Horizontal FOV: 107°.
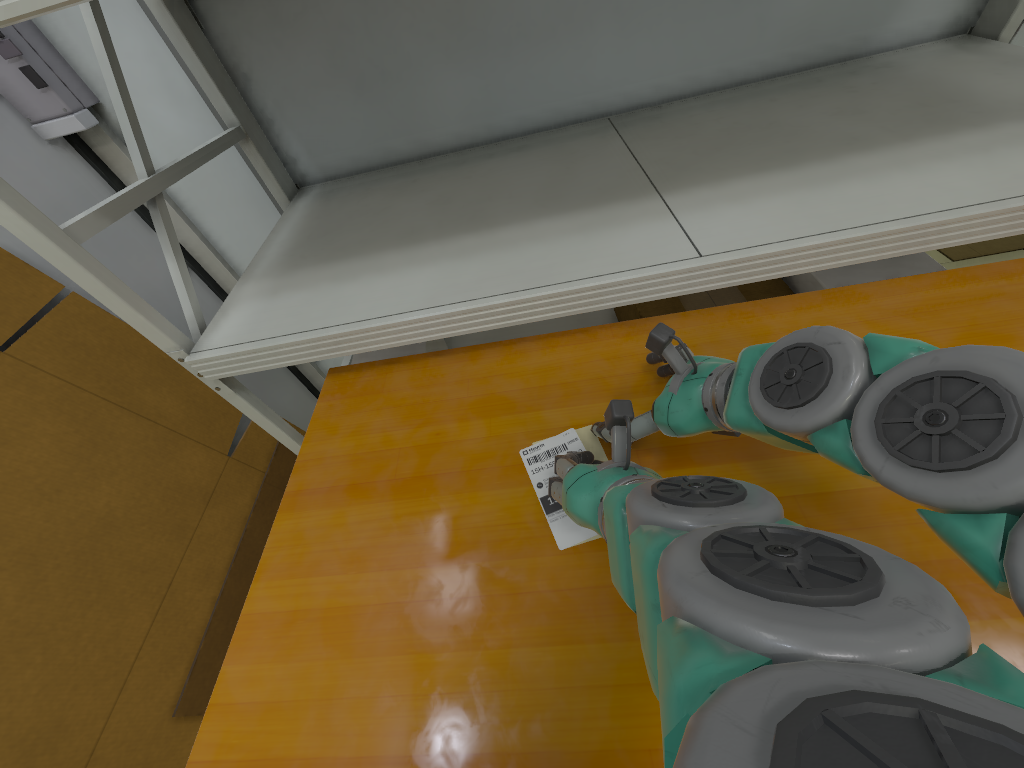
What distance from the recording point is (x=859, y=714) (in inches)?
2.59

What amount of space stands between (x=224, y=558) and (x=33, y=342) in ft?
1.763

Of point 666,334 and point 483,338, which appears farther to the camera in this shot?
point 483,338

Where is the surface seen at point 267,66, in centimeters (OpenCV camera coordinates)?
(-49.1, -63.7, 76.7)

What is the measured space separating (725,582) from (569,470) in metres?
0.223

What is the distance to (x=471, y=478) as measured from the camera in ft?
1.554

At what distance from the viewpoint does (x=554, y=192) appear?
2.238 ft

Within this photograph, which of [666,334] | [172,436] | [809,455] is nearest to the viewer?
[666,334]

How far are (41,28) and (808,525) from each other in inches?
56.97

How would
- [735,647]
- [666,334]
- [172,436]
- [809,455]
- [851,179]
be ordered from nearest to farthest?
[735,647]
[666,334]
[809,455]
[851,179]
[172,436]

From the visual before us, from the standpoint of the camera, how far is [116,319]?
2.629ft

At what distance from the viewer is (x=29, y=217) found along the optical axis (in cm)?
41.8

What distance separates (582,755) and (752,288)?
79.4 centimetres

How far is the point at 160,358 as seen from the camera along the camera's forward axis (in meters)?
0.856

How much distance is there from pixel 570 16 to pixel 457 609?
1.014m

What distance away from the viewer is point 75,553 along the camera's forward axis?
64.7cm

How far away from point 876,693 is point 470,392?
51.1cm

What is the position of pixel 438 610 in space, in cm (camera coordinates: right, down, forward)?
(-7.5, 23.0, 38.8)

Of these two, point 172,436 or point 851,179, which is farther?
point 172,436

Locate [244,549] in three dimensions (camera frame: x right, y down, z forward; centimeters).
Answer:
(-62.6, 38.7, 89.3)

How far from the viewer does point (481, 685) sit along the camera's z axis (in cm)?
34.4

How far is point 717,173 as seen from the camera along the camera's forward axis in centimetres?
62.1

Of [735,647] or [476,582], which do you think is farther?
[476,582]
